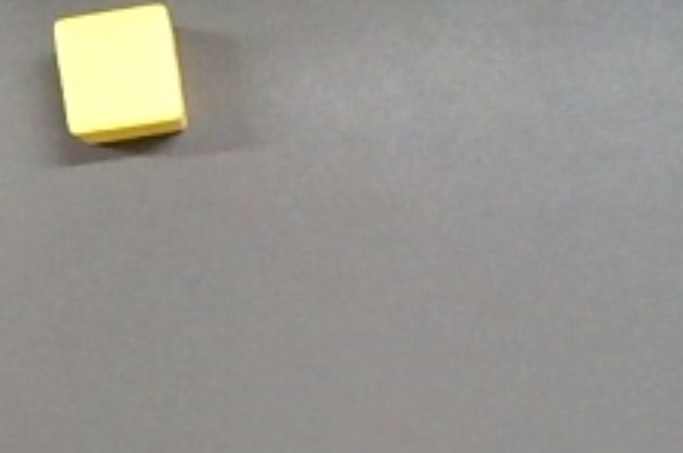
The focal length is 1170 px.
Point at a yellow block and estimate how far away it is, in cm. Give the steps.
Pixel: (116, 55)
Edges: (111, 13), (129, 136)
Span in the image = sqrt((129 - 111)^2 + (136 - 13)^2) = 124 px
Physical span: about 5.2 cm
Depth = focal length * physical span / span in the image = 1170 * 5.2 / 124 = 49.1 cm
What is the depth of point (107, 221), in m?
0.562
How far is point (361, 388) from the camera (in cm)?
56.6
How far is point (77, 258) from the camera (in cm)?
56.5
